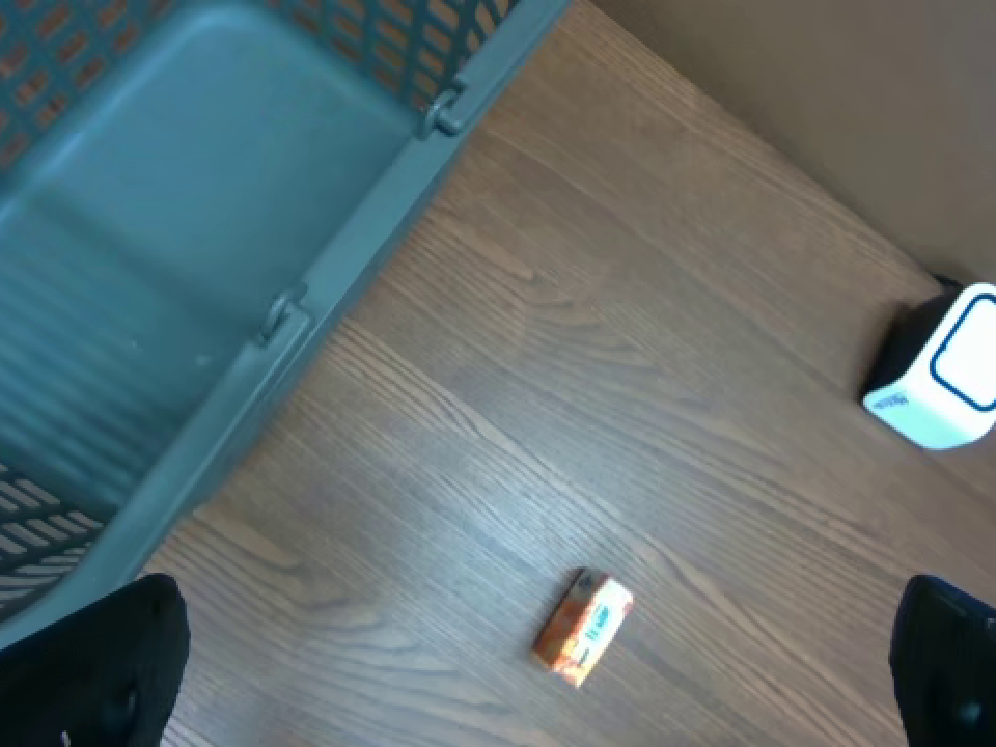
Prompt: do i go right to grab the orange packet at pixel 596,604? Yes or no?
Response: Yes.

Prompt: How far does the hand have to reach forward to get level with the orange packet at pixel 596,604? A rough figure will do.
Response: About 28 cm.

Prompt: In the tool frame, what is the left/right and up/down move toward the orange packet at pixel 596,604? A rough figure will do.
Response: Right: 5 cm, then down: 28 cm.

